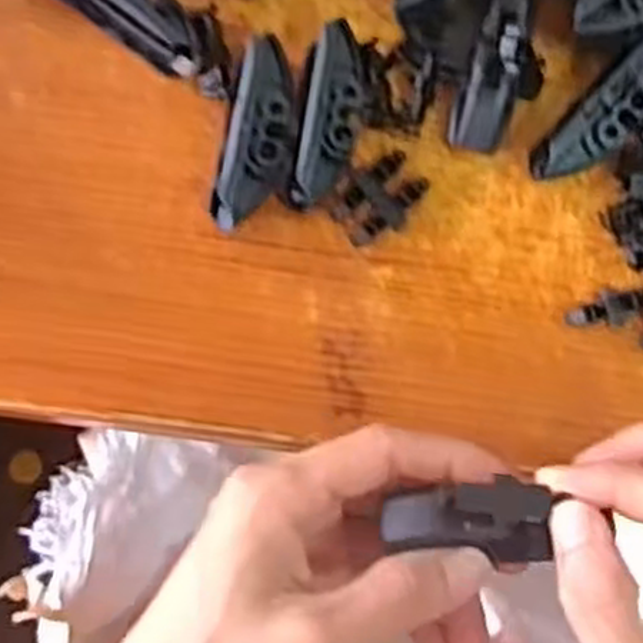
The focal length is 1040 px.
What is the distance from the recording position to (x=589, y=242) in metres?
0.381

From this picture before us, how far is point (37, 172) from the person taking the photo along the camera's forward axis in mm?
380

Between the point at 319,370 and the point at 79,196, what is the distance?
0.349ft

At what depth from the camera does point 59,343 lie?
0.369 meters

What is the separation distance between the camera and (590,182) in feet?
1.266

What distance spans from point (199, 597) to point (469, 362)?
0.457 feet

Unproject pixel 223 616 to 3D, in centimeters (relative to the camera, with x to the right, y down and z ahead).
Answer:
(-2.5, 7.6, 27.3)

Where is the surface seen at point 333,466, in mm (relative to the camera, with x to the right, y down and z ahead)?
(4, 40, 290)

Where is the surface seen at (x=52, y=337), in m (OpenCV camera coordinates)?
(-0.093, 0.006, 0.369)

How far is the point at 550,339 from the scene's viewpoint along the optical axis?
0.374 m

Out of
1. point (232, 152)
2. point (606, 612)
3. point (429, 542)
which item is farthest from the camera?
point (232, 152)

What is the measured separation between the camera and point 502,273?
1.240 ft

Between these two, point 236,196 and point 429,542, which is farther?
point 236,196

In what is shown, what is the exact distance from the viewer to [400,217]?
380 mm

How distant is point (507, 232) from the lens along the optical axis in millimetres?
381

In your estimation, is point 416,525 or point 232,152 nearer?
point 416,525

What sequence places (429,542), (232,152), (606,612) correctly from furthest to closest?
(232,152) > (429,542) > (606,612)

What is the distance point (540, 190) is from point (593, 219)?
0.88 inches

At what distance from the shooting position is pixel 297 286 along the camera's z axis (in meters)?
0.374

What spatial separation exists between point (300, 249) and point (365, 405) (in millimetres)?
61

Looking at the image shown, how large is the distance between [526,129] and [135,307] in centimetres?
15.9

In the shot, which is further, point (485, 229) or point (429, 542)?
point (485, 229)

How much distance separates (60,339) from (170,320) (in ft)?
0.126
